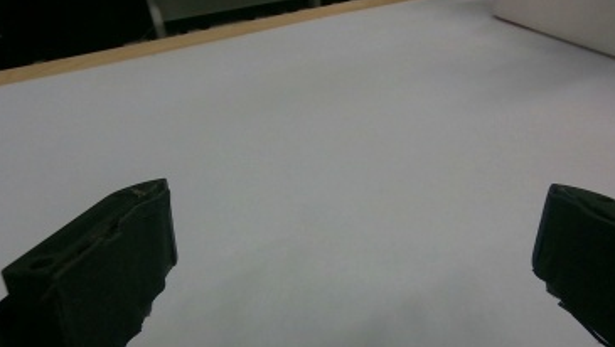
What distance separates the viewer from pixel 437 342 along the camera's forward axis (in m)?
0.148

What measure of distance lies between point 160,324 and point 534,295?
0.168m

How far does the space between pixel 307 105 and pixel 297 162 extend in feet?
0.239

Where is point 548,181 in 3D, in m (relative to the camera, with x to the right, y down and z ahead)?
(0.150, 0.005, 0.221)

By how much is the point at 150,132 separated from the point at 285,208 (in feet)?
0.416

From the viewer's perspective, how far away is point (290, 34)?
0.409 meters

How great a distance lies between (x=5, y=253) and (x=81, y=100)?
6.20 inches

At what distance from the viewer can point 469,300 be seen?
0.532 ft

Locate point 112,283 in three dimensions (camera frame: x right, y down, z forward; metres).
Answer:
(-0.037, 0.021, 0.069)

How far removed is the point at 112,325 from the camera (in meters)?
0.070

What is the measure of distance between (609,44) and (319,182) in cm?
33.7

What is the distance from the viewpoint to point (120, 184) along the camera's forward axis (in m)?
0.227

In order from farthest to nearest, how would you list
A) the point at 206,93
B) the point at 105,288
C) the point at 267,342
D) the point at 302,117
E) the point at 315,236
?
the point at 206,93 > the point at 302,117 > the point at 315,236 > the point at 267,342 > the point at 105,288

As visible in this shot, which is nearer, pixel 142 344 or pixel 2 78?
pixel 142 344

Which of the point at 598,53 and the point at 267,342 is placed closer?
the point at 267,342

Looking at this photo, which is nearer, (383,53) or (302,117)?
(302,117)

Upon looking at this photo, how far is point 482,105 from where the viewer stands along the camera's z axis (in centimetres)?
28.9

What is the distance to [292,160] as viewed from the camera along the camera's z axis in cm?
24.1

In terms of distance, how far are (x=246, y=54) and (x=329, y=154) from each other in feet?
0.588

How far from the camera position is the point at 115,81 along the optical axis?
13.00 inches

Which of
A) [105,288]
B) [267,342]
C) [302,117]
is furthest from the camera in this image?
[302,117]

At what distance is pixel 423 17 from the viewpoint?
1.466ft

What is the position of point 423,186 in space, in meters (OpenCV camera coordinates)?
(0.071, 0.008, 0.220)
